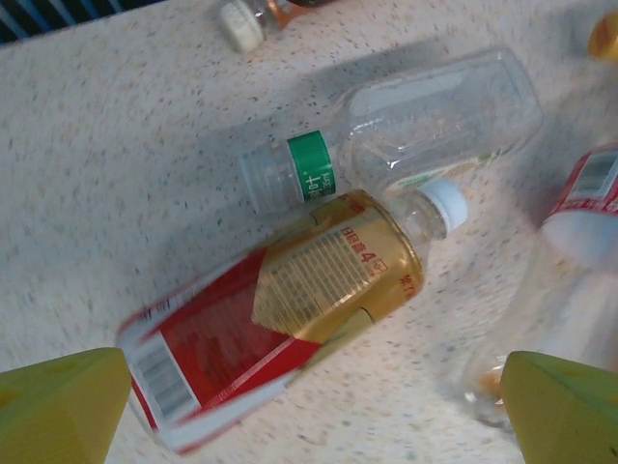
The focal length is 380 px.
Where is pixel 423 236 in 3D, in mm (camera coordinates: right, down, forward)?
(60, 3, 198)

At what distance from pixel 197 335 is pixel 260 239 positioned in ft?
0.293

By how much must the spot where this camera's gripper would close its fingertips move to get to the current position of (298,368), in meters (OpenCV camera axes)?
(-0.006, 0.025, 0.070)

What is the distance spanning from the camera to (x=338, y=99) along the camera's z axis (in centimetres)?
26.2

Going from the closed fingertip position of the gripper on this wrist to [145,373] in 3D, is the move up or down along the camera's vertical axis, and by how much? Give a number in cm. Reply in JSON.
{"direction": "down", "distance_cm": 2.5}

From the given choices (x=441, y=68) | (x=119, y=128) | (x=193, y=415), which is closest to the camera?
(x=193, y=415)

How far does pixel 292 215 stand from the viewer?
23.9cm

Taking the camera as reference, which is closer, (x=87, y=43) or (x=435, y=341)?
(x=435, y=341)

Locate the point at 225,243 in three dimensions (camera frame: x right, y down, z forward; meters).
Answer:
(-0.052, 0.007, 0.236)

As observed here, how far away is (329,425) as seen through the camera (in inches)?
8.24

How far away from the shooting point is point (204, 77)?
265 mm

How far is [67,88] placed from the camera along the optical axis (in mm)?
263

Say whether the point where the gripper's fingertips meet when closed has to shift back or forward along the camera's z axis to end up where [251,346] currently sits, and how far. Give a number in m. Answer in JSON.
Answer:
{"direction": "forward", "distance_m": 0.064}

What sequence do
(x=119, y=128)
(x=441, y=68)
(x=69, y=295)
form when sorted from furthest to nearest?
(x=119, y=128) > (x=69, y=295) > (x=441, y=68)

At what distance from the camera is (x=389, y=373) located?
21.6 cm

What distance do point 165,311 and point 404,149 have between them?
13.9 centimetres

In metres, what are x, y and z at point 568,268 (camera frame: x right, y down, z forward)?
(0.161, 0.023, 0.231)

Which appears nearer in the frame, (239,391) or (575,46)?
(239,391)

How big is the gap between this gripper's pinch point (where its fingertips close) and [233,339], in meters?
0.073

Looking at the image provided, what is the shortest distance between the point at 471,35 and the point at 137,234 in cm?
27.4

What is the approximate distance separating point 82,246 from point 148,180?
2.27 inches

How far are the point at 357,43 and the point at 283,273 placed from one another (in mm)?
193

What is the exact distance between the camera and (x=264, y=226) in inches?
9.38

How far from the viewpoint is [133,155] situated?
0.821 ft

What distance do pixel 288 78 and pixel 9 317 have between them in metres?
0.234

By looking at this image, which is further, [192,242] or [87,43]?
[87,43]

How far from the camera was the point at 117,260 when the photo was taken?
0.233m
